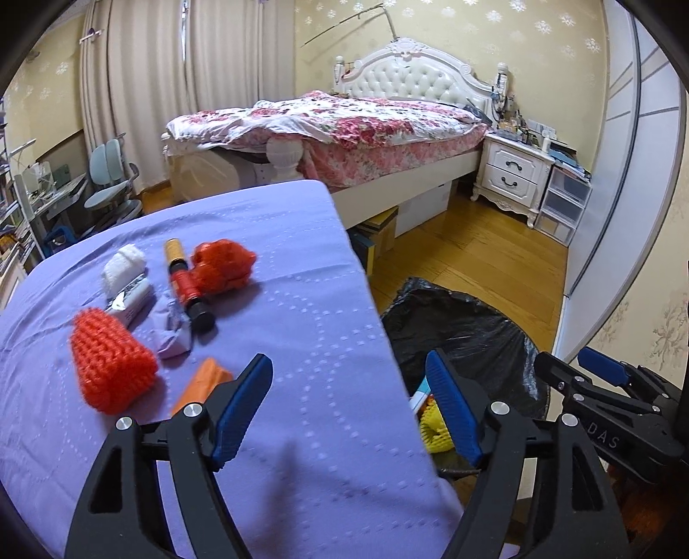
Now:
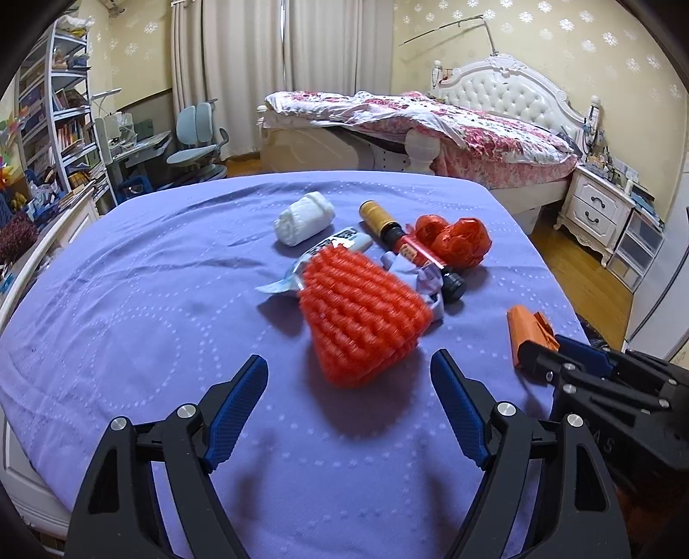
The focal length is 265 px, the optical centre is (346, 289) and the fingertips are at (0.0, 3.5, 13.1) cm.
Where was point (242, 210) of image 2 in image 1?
[98, 267]
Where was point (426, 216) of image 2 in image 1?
[200, 245]
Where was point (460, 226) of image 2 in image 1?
[203, 254]
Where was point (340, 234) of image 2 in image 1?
[131, 283]
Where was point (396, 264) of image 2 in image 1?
[157, 304]
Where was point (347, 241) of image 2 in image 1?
[130, 291]
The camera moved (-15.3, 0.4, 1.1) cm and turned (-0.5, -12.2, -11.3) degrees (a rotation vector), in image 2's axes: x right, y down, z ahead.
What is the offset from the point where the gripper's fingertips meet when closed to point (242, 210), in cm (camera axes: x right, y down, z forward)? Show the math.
Match in image 1: (98, 267)
Lens distortion: too large to triangulate
Depth by eye ~ 31.3 cm
Right of the camera ~ -13.5 cm
Down from the camera ~ -10.1 cm
Offset = (right, down, depth) - fingertips = (-13.5, -10.1, 31.3) - (0.0, 3.5, 13.1) = (-13.5, -13.6, 18.2) cm
Between the fingers? no
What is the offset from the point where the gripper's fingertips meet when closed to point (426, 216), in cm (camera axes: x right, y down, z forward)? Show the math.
Match in image 1: (200, 245)
Lens distortion: too large to triangulate
Depth by eye ~ 22.7 cm
Right of the camera ~ 7.3 cm
Down from the camera ~ -6.6 cm
Offset = (right, down, depth) - fingertips = (7.3, -6.6, 22.7) - (0.0, 3.5, 13.1) = (7.3, -10.1, 9.6) cm
Between the fingers? no
